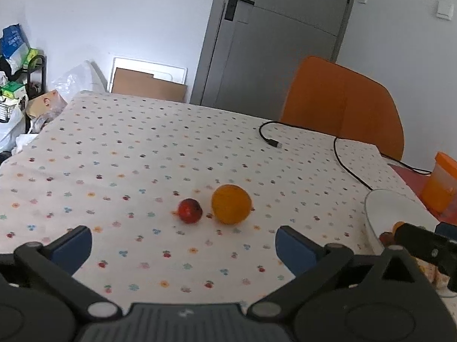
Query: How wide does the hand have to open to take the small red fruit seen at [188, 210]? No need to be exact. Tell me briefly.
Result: Just about 1 in.
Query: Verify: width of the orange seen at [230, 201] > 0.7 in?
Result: Yep
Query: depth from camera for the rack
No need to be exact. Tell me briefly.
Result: Approximately 60 in.
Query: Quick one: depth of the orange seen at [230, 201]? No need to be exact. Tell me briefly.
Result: Close to 11 in.
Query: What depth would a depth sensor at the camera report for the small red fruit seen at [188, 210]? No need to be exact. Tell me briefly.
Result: Approximately 11 in.
